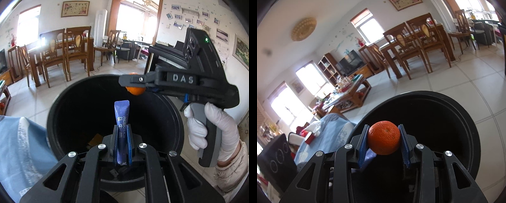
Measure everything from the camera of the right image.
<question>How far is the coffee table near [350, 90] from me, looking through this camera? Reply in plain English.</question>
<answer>Roughly 7.0 feet from the viewpoint.</answer>
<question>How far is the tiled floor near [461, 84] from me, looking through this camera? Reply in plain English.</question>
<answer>Roughly 3.6 feet from the viewpoint.</answer>
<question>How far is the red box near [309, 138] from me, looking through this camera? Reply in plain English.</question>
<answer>Roughly 1.5 feet from the viewpoint.</answer>
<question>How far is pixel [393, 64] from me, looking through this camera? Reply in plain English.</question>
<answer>Roughly 7.1 feet from the viewpoint.</answer>
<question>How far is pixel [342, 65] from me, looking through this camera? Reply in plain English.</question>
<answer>Roughly 13.0 feet from the viewpoint.</answer>
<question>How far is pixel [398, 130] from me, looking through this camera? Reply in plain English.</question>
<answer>Roughly 0.4 feet from the viewpoint.</answer>
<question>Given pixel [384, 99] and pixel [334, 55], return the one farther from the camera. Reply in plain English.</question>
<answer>That's pixel [334, 55].</answer>
